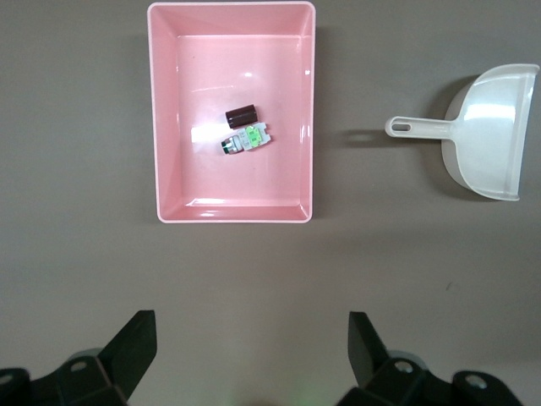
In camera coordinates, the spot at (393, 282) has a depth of 63 centimeters.
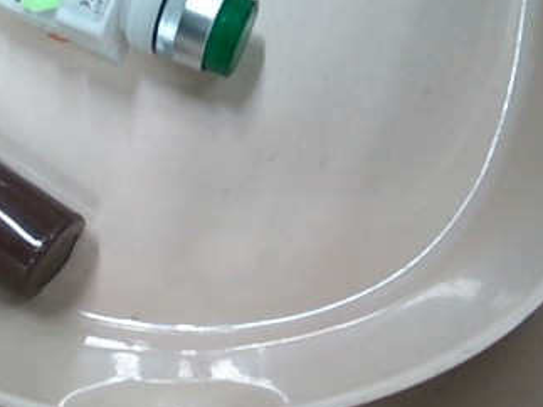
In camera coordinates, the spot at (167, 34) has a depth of 19 centimeters.
